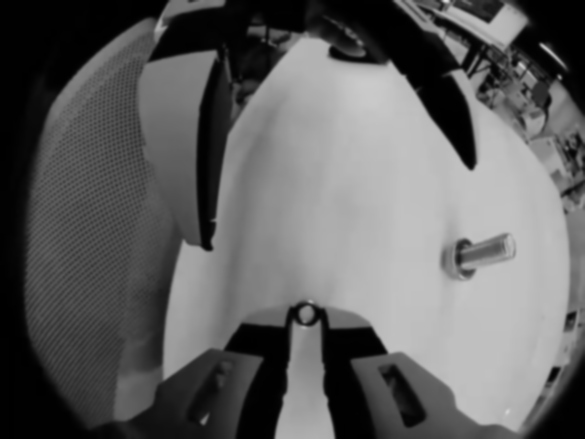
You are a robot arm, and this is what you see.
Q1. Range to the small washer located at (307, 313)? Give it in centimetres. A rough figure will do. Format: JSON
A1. {"answer_cm": 12}

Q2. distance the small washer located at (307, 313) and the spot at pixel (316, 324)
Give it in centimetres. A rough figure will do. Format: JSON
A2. {"answer_cm": 1}

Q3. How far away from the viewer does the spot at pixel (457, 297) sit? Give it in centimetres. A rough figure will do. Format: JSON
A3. {"answer_cm": 12}

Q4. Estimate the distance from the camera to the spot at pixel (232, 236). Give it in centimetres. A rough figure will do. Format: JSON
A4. {"answer_cm": 14}

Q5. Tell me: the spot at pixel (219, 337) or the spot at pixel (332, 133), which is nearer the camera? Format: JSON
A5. {"answer": "spot at pixel (219, 337)"}

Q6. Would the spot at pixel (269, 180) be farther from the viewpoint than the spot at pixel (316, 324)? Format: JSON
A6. {"answer": true}

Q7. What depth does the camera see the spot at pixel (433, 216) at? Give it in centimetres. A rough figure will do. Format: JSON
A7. {"answer_cm": 14}

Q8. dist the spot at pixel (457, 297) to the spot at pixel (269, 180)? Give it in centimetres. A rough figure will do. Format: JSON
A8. {"answer_cm": 20}

